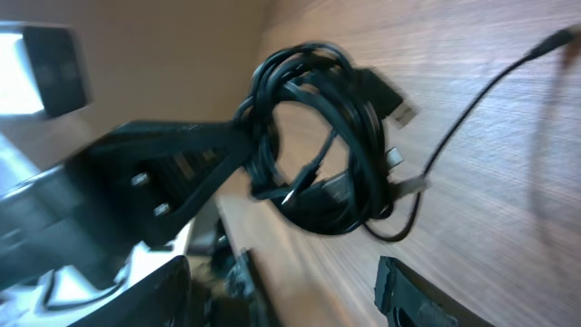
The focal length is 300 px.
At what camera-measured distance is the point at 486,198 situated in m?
0.195

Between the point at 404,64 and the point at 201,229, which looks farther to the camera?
the point at 201,229

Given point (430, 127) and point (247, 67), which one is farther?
point (247, 67)

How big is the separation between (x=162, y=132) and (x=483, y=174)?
0.677ft

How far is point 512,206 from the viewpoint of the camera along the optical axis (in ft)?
0.593

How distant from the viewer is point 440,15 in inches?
10.27

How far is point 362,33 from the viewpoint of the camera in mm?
368

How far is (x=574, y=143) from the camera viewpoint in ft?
0.524

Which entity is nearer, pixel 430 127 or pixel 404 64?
pixel 430 127

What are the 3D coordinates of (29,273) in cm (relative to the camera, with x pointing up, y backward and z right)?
(-6.1, -15.9, -14.1)

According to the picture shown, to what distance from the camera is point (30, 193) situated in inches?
4.89

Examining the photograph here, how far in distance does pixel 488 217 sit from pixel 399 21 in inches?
8.65

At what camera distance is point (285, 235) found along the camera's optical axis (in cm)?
45.3

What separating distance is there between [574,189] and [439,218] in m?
0.082

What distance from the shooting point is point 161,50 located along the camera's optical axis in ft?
2.499

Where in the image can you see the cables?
[317, 155]

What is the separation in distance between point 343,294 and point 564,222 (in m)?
0.204

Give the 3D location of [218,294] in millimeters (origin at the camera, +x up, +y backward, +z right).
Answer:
(-197, -439, -104)
